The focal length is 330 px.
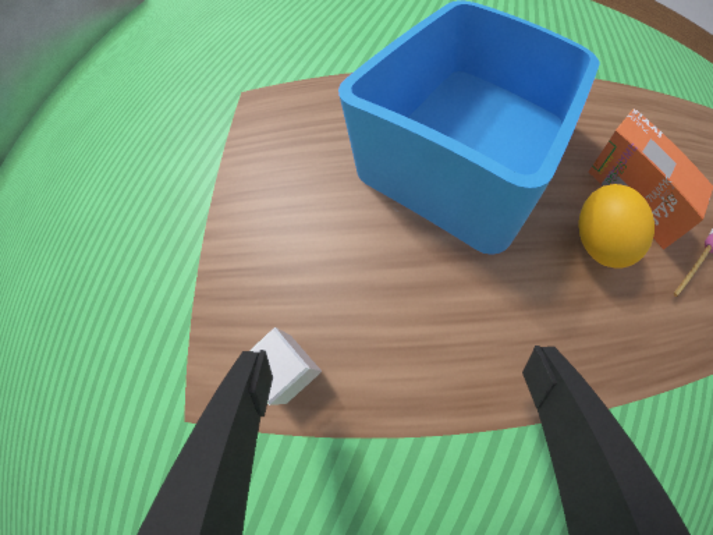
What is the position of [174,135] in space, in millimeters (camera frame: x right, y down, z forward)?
(-158, -114, 244)

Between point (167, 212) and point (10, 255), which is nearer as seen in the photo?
point (167, 212)

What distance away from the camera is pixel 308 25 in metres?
0.281

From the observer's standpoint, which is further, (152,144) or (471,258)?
(152,144)

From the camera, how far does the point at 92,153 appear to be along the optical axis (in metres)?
0.266

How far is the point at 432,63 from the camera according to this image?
7.43 inches

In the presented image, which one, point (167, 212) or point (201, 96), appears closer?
point (167, 212)

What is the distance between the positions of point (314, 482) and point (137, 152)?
0.298 m

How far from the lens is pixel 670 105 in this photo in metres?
0.194

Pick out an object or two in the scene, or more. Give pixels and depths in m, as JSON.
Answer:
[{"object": "block", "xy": [286, 365], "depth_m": 0.138}, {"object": "ball", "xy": [616, 226], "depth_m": 0.125}, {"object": "screwdriver", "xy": [709, 248], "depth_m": 0.138}, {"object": "box", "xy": [655, 176], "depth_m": 0.131}, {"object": "bin", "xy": [475, 102], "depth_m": 0.207}]

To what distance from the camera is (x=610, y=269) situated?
155mm

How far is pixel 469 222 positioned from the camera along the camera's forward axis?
0.154m

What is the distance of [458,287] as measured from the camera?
0.544 ft

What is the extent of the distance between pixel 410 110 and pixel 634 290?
0.183 m

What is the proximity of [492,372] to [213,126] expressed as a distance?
0.866 feet

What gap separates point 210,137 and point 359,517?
0.274m

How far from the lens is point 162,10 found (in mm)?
412

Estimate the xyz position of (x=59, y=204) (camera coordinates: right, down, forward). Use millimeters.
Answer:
(-315, -67, 249)
